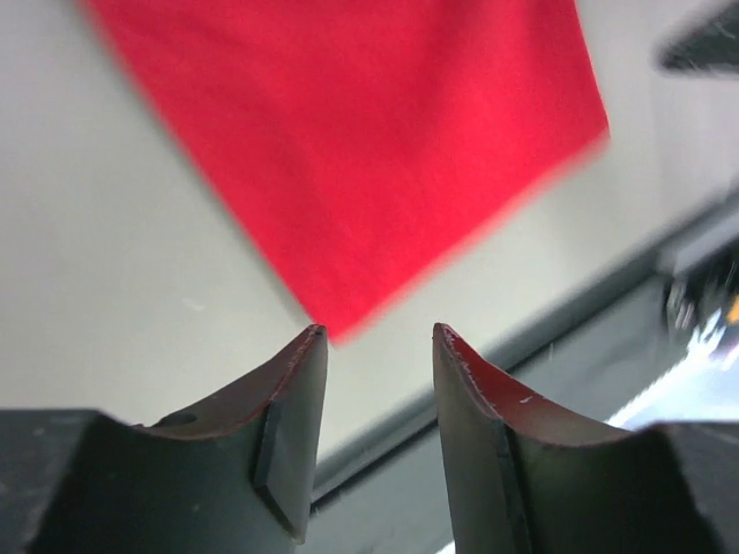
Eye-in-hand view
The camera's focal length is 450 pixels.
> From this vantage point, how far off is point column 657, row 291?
0.413 m
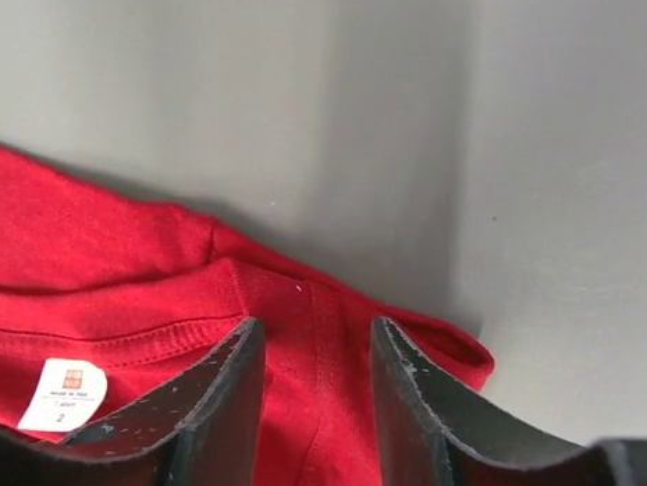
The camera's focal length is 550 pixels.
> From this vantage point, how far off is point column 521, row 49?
0.125 m
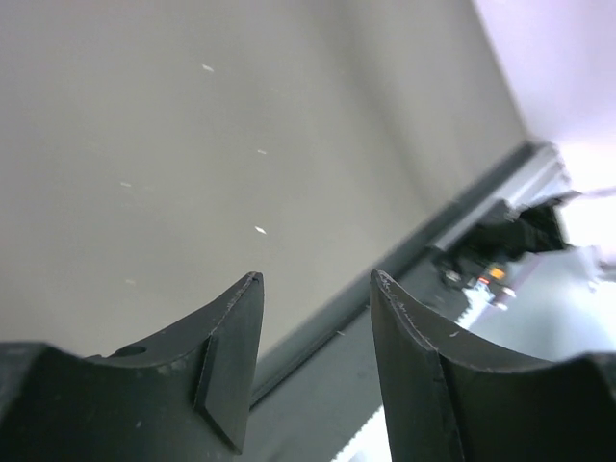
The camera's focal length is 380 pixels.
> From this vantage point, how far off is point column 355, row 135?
0.503 m
